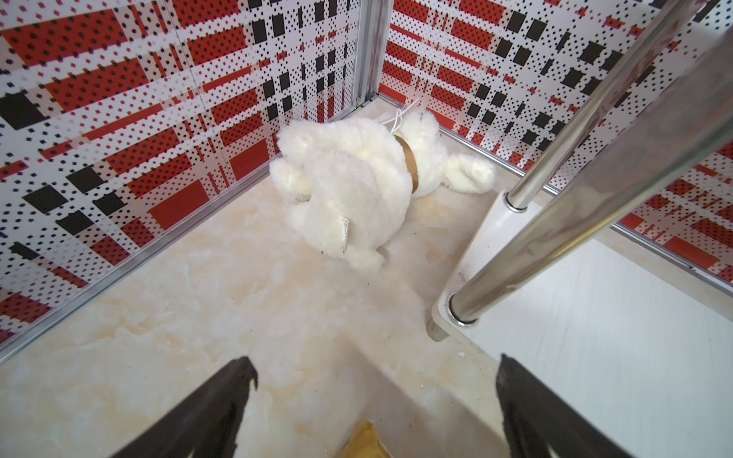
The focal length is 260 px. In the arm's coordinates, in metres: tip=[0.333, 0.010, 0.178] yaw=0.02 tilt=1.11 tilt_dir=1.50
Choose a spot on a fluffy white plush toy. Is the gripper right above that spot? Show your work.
Fluffy white plush toy: pixel (344, 166)
Spot straight below the gripper: (335, 405)
Error right in the picture ≈ -0.012 m (as if seen from straight overhead; perspective puts the point's pixel right of the landing spot)
Error up in the picture ≈ 0.165 m
Picture right, in the arm's axes = (cos(yaw), sin(yaw)) = (cos(0.02), sin(0.02)) = (1.000, 0.020)
Picture up, in the arm's axes = (-sin(yaw), cos(yaw)) = (-0.020, 1.000)
Move = error right × picture right + error up × picture up = -0.012 × (1.000, 0.020) + 0.165 × (-0.020, 1.000) = (-0.015, 0.165) m
Goal = tip + move = (0.333, 0.010) + (-0.015, 0.165) = (0.318, 0.175) m
Length of the move = √((-0.015)² + 0.165²) = 0.166 m
Lined up (within 0.02 m)? 0.166 ≥ 0.02, so no
